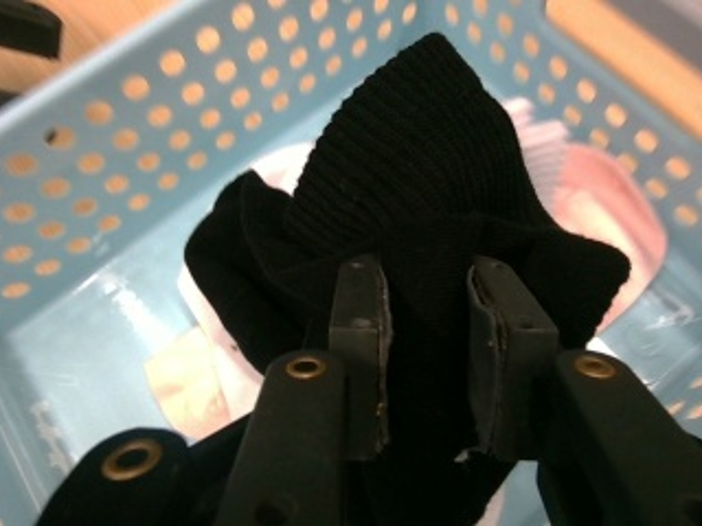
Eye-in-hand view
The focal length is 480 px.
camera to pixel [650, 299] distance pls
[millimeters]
188 mm
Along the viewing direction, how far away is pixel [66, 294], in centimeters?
22.0 cm
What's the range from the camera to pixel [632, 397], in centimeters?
6.0 cm
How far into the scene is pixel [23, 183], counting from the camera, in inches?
6.6 in
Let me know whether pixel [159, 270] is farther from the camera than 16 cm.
yes
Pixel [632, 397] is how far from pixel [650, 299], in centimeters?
15.5 cm
